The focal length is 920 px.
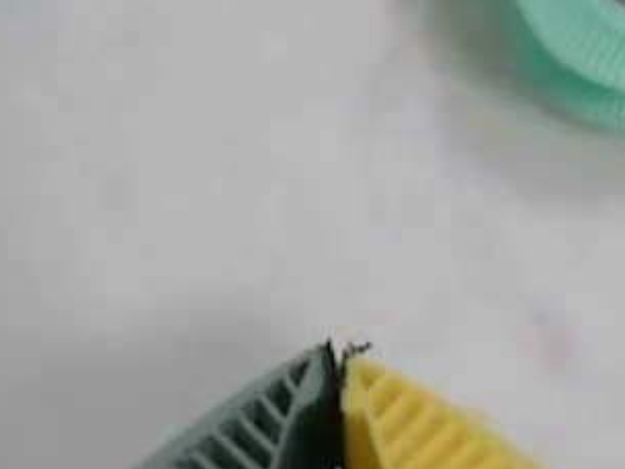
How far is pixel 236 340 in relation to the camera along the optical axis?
16.0 cm

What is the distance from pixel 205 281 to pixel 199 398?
0.020 m

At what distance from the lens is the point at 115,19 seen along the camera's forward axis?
0.567 feet

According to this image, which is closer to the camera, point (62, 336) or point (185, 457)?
point (185, 457)

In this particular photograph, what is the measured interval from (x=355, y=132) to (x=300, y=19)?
0.92 inches

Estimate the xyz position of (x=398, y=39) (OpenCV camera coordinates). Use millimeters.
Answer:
(15, -34, 162)

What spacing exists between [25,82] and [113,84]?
0.65 inches

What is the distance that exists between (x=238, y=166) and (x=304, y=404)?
0.058 meters

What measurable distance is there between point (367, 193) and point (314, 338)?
27 mm

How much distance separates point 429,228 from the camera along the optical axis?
156 millimetres

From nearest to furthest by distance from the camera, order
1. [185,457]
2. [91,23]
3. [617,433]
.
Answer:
[185,457], [617,433], [91,23]

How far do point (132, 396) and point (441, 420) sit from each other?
0.067 m

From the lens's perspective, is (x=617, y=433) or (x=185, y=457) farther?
(x=617, y=433)

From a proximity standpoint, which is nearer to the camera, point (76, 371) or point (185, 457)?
point (185, 457)

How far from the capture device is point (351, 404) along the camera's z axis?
0.397 feet

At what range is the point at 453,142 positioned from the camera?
0.517ft

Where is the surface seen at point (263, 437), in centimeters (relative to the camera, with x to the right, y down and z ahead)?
(-0.6, 2.5, 11.3)

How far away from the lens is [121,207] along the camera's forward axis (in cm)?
17.0

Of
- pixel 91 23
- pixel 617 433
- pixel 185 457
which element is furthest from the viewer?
pixel 91 23

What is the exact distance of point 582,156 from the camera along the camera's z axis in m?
0.153

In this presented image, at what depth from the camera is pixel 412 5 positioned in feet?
0.533

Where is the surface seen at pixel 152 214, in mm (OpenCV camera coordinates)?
(-28, -4, 168)

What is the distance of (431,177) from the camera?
0.516ft
